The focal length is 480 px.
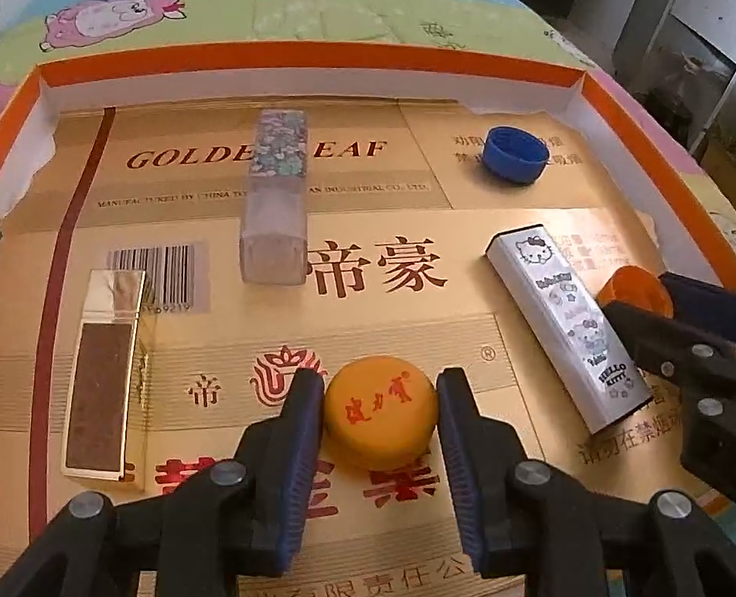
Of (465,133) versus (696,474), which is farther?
(465,133)

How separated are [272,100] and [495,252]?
0.430 ft

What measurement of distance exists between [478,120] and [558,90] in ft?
0.196

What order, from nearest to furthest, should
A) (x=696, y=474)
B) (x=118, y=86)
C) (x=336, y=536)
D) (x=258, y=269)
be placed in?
(x=696, y=474), (x=336, y=536), (x=258, y=269), (x=118, y=86)

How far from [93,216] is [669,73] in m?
1.569

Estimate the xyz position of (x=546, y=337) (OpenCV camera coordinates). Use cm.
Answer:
(5.9, 1.4, 14.9)

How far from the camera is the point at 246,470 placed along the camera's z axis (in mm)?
80

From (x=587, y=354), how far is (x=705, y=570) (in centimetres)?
9.5

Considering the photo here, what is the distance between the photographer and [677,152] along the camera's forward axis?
26.9cm

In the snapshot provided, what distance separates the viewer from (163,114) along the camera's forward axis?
19.8 cm

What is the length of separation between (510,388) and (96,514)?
0.120 m

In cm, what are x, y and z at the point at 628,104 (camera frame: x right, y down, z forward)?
(19.9, -14.4, 29.9)

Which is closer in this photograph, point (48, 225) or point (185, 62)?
point (48, 225)

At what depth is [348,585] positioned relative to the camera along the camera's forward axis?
0.105 m

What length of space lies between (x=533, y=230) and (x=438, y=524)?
108 millimetres

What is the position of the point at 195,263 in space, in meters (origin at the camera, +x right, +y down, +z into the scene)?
(-0.057, -0.011, 0.150)

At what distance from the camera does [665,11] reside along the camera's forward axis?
999mm

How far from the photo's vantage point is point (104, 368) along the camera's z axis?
10.7cm

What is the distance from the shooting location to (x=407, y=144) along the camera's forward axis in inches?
8.14

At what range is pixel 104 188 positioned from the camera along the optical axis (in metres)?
0.166

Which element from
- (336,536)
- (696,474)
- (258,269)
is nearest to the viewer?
(696,474)

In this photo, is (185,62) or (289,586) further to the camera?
(185,62)

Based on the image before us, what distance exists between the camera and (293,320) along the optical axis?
0.475 feet
